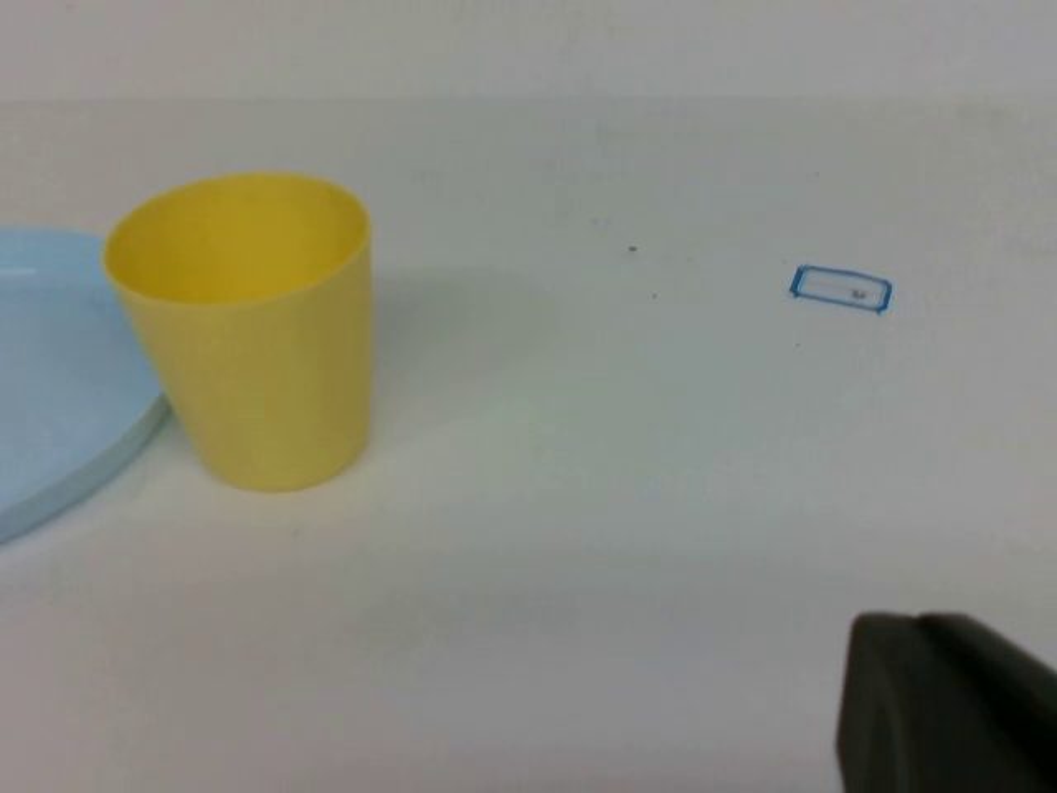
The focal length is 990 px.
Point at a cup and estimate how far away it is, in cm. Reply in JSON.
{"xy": [248, 331], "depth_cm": 26.9}
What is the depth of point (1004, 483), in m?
0.307
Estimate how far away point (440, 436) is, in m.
0.332
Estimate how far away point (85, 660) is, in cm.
27.2
